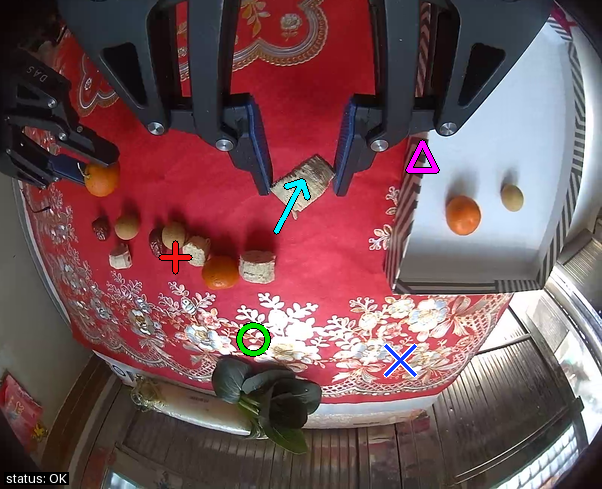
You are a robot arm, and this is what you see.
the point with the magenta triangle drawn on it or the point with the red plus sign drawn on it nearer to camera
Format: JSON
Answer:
{"answer": "point with the magenta triangle drawn on it"}
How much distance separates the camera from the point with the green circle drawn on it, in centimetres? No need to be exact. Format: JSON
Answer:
{"answer_cm": 25}
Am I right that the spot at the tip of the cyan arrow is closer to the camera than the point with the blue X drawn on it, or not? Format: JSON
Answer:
{"answer": true}
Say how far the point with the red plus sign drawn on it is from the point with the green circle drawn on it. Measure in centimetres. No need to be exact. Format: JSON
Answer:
{"answer_cm": 13}
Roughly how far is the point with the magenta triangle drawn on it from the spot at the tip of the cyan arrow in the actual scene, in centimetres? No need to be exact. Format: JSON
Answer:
{"answer_cm": 8}
